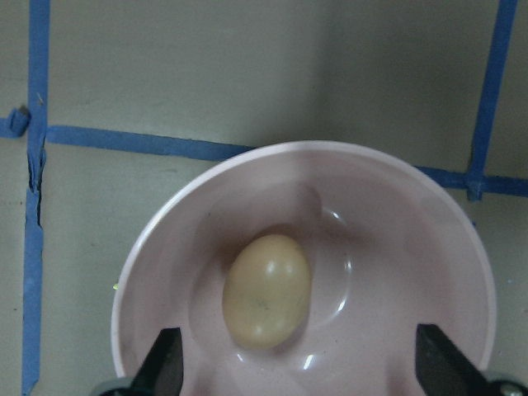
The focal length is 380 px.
### Measured against the pink bowl at x=398, y=260, does the egg at x=268, y=280 sit left or right in the frame?
1: right
2: left
2

### Considering only width, is the egg at x=268, y=280 narrow enough to pass between fingers opened to 0.09 metres?
1: No
2: Yes
2

